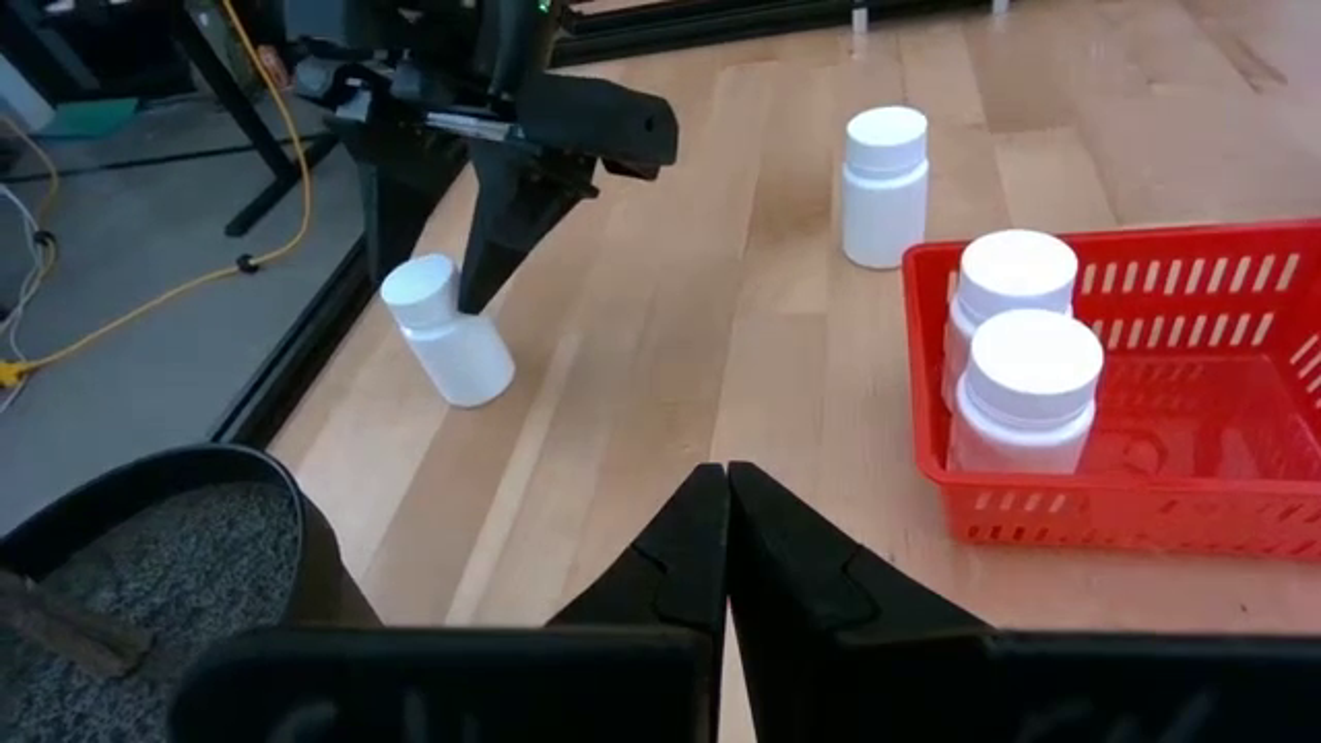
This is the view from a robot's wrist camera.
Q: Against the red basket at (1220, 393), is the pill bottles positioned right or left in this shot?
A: left
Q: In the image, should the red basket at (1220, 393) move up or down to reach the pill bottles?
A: up
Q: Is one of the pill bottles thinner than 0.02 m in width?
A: no
